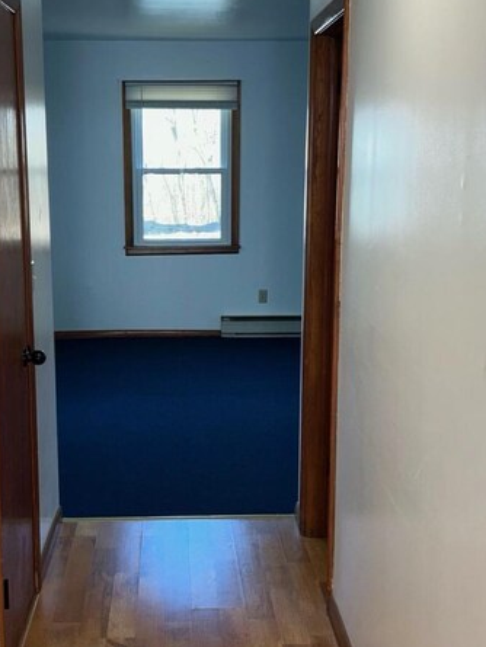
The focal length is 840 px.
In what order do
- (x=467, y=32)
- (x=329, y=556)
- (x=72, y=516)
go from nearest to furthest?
(x=467, y=32), (x=329, y=556), (x=72, y=516)

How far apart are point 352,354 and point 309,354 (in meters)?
0.93

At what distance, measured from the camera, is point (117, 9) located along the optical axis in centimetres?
496

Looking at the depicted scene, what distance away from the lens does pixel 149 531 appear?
3706 mm

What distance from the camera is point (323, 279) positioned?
362 cm

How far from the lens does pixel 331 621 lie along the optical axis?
3.03 m

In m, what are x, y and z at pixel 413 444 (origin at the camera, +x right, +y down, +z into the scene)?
(0.40, 0.28, 1.99)

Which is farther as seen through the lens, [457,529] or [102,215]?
[102,215]

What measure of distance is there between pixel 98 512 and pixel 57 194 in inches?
145

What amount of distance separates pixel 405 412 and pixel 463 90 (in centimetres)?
80

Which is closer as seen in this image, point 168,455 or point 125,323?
point 168,455

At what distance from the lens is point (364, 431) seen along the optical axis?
100 inches

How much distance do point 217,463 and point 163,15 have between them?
2.83 meters

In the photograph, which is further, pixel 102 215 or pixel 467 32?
pixel 102 215

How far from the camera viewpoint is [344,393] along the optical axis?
2.86 metres

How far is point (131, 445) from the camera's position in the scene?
4694 millimetres

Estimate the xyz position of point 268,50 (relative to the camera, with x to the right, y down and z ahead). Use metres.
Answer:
(0.20, -2.23, 6.82)

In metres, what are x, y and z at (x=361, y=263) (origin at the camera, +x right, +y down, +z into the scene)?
(0.36, -0.18, 2.57)

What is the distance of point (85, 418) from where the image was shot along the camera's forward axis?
16.8 ft

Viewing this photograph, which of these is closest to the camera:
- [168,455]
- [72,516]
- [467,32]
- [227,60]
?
[467,32]

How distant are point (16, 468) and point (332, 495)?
113 cm

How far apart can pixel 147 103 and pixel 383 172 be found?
486 cm

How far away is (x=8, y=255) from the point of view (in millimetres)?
2645
